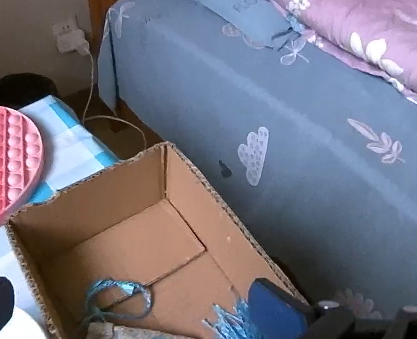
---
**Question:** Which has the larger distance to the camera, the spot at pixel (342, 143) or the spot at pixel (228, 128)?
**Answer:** It would be the spot at pixel (228, 128).

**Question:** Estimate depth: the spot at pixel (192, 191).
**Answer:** It's 29.5 centimeters away.

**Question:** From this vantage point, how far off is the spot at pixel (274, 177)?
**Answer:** 72.3 centimeters.

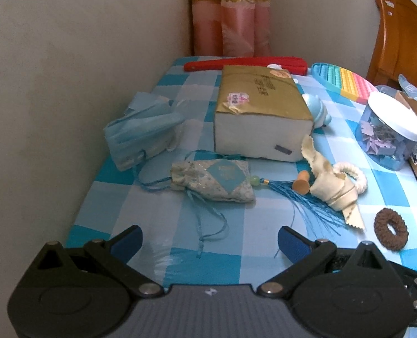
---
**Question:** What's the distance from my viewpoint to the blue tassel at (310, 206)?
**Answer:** The camera is 17.7 centimeters from the blue tassel at (310, 206).

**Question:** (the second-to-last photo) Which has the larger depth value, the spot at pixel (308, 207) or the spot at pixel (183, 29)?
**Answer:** The spot at pixel (183, 29) is farther.

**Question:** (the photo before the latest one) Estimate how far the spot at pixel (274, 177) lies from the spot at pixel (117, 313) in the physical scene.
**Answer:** Roughly 50.2 centimeters in a straight line.

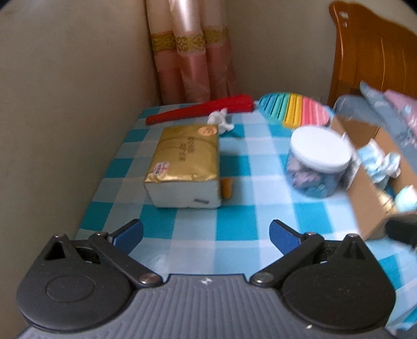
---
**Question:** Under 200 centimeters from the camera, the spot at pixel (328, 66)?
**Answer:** yes

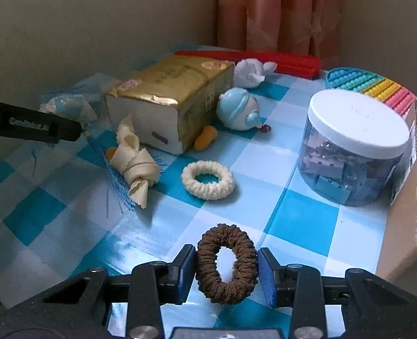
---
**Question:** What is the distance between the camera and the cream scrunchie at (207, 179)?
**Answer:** That's 26.1 centimeters.

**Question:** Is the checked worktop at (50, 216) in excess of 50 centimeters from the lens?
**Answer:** no

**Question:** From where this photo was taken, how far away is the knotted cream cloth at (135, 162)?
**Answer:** Close to 22.1 centimeters.

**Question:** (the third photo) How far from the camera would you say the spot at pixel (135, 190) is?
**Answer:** It's about 31.3 centimeters away.

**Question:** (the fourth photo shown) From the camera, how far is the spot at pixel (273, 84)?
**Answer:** Depth: 43.1 centimeters.

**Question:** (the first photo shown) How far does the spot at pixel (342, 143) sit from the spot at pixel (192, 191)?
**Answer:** That's roughly 39.8 centimeters.

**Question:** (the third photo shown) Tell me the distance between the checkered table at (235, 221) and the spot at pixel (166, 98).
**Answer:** Looks like 57.0 centimeters.

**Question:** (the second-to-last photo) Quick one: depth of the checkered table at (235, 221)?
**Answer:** Roughly 25.5 centimeters from the viewpoint.

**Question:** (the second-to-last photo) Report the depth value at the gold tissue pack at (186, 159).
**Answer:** Around 25.9 centimeters.

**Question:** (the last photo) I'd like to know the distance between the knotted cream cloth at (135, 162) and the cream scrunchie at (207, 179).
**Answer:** I get 7.3 centimeters.

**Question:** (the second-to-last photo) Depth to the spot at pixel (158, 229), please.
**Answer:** Approximately 25.6 centimeters.

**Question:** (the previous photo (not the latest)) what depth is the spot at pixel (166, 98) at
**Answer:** 66.7 centimeters.

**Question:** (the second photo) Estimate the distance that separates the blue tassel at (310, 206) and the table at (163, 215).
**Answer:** ~13.8 centimeters

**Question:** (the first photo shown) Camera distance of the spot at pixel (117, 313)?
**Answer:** Somewhere near 26.8 centimeters.

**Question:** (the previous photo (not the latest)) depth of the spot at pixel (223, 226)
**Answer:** Maybe 25.1 centimeters.

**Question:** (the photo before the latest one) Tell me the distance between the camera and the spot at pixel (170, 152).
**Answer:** The depth is 27.3 centimeters.

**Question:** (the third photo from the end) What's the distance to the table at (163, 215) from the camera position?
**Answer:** 17.9 centimeters or so.

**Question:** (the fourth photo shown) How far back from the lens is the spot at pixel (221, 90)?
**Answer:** 32.4 centimeters, roughly.

